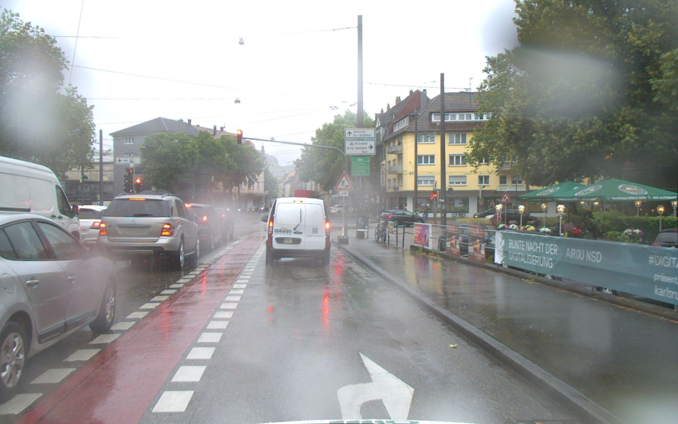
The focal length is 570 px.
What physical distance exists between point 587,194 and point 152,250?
20006 millimetres

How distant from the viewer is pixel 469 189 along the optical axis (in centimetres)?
7737

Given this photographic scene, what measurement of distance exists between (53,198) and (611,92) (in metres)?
28.6

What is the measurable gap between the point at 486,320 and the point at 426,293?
249 cm

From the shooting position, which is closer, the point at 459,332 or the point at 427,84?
the point at 459,332

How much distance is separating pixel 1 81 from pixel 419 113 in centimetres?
4287

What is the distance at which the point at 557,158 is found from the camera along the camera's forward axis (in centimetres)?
3236

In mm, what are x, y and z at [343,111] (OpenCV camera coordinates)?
(-42, -5201, 32185)

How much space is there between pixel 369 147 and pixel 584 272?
23.2 m

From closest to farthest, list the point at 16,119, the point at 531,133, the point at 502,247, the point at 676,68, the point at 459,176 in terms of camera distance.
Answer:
the point at 676,68, the point at 502,247, the point at 531,133, the point at 16,119, the point at 459,176

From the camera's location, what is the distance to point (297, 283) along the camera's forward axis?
14.8m

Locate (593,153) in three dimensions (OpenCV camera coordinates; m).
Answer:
(14.71, -3.11, 33.68)

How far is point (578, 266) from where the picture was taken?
9925 mm

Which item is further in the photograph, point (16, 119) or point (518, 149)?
point (16, 119)

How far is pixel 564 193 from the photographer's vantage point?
2792cm

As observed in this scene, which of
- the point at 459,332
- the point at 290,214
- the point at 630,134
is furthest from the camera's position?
the point at 630,134

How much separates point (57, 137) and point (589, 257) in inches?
2449

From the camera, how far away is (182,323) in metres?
7.65

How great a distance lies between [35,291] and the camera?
4965 mm

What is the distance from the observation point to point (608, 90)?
103 ft

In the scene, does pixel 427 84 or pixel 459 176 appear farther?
pixel 459 176

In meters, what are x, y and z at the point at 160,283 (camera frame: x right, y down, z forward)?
(-4.26, 1.67, 13.23)

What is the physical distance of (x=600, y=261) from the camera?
30.2 feet
